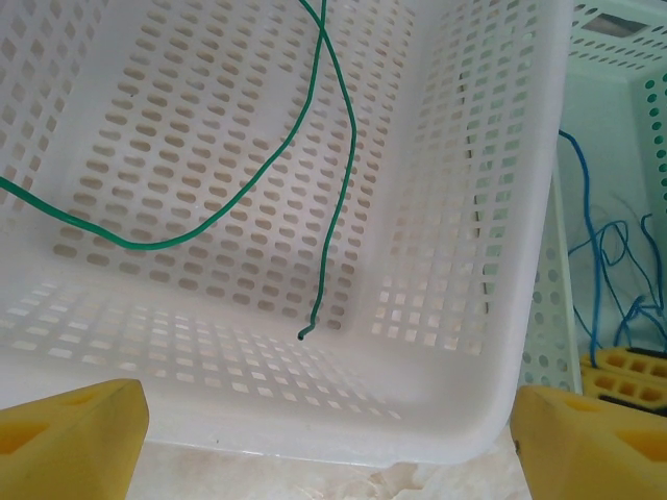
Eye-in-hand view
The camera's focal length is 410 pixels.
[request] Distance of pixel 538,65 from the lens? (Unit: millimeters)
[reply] 230 mm from the camera.
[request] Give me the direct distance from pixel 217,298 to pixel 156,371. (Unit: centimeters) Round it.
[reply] 10 cm or so.
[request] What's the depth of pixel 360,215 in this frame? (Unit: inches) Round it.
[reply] 11 in from the camera.
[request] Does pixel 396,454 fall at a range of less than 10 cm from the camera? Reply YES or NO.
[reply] NO.
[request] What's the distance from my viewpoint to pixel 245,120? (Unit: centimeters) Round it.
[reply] It's roughly 25 cm from the lens.
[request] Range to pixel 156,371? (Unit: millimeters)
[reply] It's 142 mm away.
